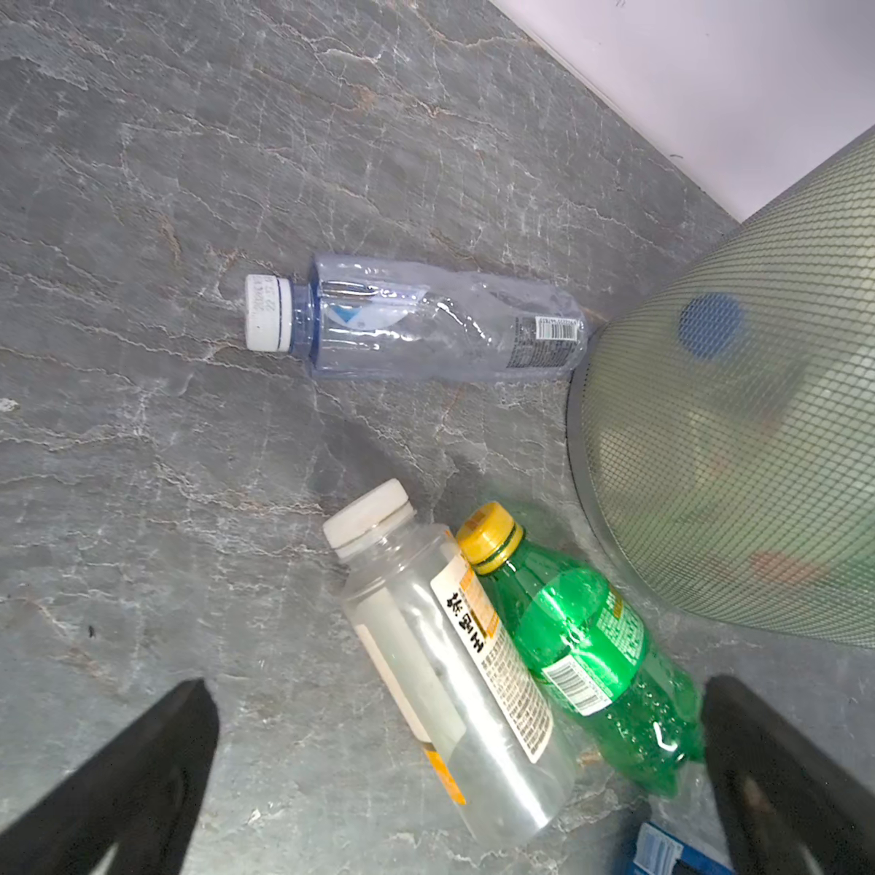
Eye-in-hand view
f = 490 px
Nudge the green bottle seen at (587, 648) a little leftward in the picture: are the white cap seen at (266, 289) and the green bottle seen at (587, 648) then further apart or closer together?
closer together
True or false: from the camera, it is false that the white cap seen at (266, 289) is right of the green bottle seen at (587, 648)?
true
